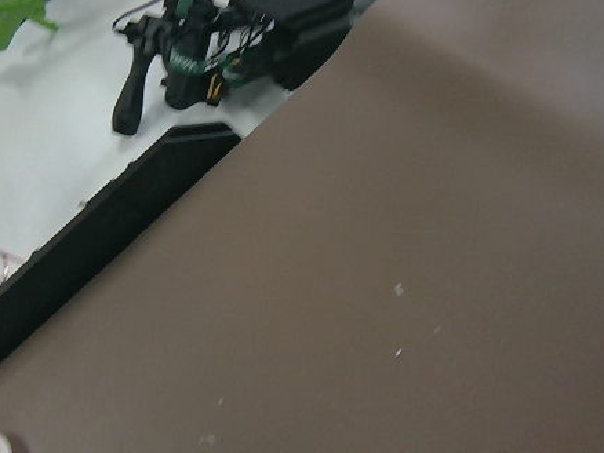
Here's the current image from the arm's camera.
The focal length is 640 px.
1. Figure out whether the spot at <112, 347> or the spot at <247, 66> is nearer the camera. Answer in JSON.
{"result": "spot at <112, 347>"}
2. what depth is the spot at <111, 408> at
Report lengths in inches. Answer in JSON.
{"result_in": 19}
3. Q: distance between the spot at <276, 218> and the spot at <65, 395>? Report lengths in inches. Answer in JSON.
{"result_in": 9}
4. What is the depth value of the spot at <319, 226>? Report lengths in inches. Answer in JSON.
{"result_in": 18}
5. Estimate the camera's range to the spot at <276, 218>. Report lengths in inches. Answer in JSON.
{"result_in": 19}
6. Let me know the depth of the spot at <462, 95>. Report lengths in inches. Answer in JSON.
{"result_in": 18}
